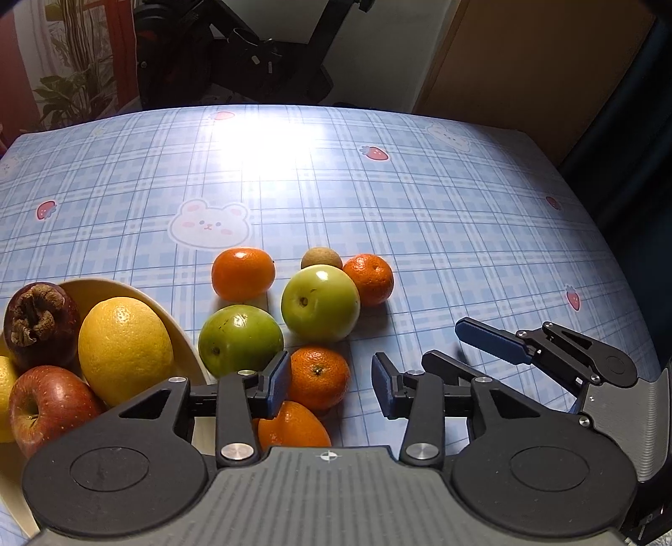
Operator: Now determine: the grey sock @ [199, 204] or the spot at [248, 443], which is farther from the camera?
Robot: Not in view.
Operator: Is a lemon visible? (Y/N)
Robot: Y.
